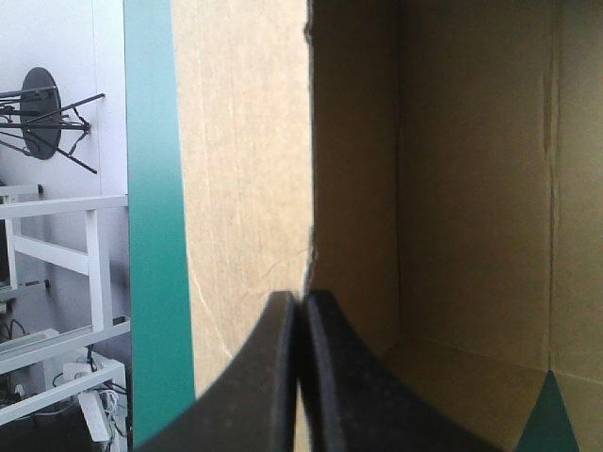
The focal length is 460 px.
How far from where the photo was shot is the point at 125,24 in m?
0.533

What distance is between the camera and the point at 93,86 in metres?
2.237

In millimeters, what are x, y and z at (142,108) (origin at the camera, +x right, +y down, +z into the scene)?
(-175, -107, 529)

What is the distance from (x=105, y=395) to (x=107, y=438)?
0.610 feet

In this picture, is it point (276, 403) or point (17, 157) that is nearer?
point (276, 403)

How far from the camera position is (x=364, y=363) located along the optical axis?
82mm

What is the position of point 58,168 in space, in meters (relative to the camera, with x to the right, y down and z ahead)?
(-1.297, -0.189, 2.552)

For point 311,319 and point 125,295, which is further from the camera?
point 125,295

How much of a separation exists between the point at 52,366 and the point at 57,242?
639 millimetres

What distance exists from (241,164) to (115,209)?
2215mm

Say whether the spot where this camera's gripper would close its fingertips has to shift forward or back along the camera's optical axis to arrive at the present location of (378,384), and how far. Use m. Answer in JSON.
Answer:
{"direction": "back", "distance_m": 0.045}

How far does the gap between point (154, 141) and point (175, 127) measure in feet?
0.135

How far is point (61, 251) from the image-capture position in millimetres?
2267

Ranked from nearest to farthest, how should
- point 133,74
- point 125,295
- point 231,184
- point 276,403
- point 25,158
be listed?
point 276,403, point 231,184, point 133,74, point 125,295, point 25,158

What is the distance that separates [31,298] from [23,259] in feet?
0.797

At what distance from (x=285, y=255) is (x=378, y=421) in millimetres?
60

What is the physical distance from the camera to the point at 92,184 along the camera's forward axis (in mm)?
2343

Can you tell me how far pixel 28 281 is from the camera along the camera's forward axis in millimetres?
2890

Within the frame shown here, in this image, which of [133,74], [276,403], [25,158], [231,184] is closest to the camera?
[276,403]

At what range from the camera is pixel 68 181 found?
98.53 inches

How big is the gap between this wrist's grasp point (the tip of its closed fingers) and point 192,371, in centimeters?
44.3

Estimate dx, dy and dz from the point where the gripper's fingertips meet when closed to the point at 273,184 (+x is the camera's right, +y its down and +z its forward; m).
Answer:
(-0.008, -0.036, 0.001)

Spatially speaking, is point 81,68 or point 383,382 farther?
point 81,68

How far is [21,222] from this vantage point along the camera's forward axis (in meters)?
2.791

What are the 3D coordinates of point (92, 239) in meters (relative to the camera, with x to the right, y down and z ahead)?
(-0.885, 0.159, 2.026)

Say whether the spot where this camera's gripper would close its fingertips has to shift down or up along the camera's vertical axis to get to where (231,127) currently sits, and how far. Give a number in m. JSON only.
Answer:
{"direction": "up", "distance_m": 0.052}

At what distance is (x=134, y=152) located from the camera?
54.9 cm
